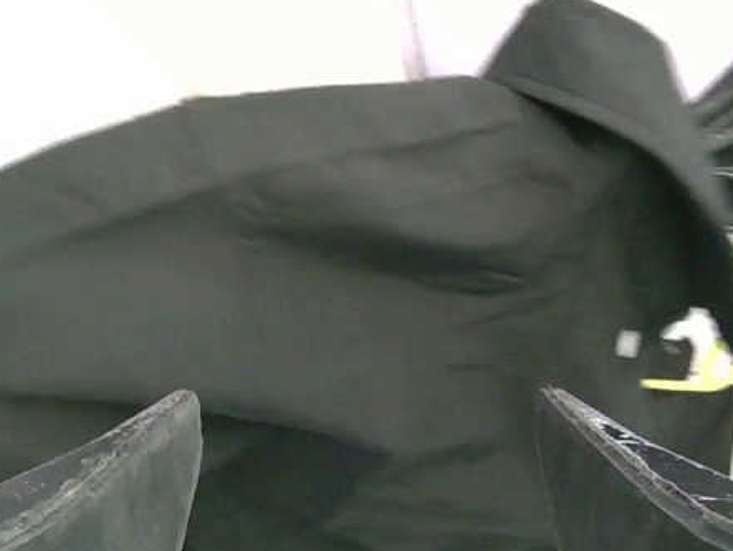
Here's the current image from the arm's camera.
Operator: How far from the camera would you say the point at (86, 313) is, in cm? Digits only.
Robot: 20.6
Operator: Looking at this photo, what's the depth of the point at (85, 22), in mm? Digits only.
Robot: 700
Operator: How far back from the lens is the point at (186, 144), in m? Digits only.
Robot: 0.210
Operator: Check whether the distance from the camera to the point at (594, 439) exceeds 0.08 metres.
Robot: yes
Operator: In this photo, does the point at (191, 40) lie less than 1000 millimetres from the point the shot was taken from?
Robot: yes
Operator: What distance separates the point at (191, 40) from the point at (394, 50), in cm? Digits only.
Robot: 37.5
